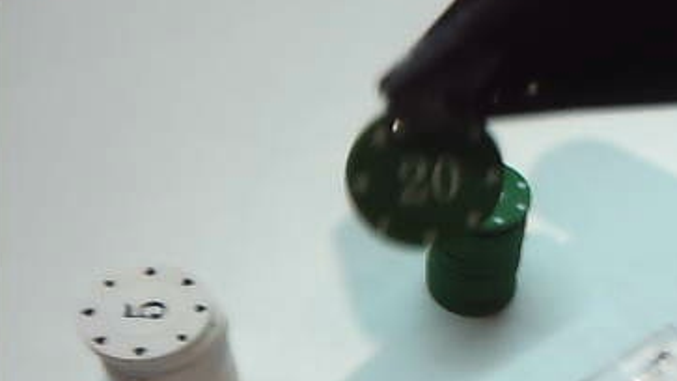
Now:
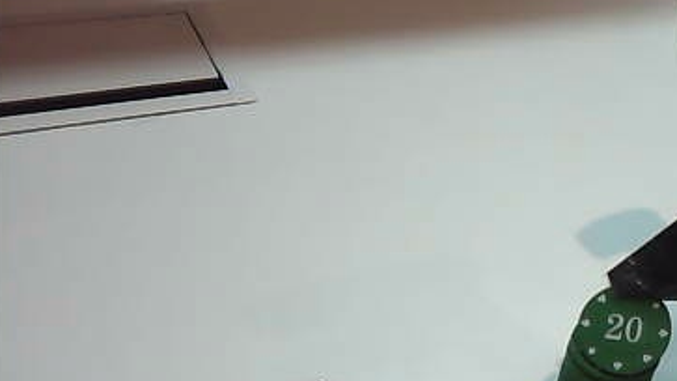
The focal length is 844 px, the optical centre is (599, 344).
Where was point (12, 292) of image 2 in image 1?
out of view
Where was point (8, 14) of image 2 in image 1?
out of view
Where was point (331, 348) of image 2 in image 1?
[174, 239]
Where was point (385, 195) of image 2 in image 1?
[214, 68]
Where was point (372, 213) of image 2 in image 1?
[201, 89]
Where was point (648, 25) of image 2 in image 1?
out of view
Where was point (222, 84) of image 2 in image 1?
out of view
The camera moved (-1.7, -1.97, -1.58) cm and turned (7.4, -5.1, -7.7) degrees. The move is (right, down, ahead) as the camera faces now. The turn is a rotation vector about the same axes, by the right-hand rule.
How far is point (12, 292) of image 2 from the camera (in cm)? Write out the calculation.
Match in image 1: out of view, so can't triangulate
Estimated depth ~ 37.0 cm
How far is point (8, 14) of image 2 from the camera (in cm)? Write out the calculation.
Match in image 1: out of view, so can't triangulate
Estimated depth ~ 50.8 cm
